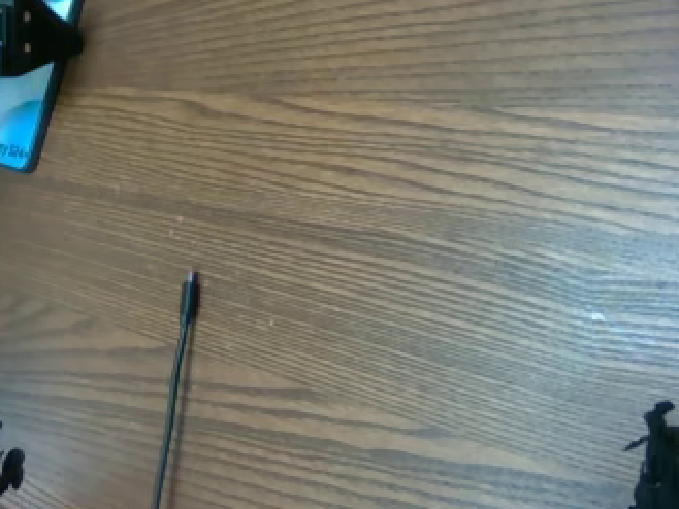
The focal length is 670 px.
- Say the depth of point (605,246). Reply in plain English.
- The distance between the lens and point (605,246) is 12.1 in.
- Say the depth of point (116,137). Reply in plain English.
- The distance between the lens and point (116,137) is 18.5 in.
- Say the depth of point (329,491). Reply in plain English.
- The distance between the lens and point (329,491) is 14.2 in.
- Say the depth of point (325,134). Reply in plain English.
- The distance between the lens and point (325,134) is 15.2 in.
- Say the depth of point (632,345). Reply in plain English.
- The distance between the lens and point (632,345) is 11.7 in.
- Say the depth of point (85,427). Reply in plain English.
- The distance between the lens and point (85,427) is 17.8 in.
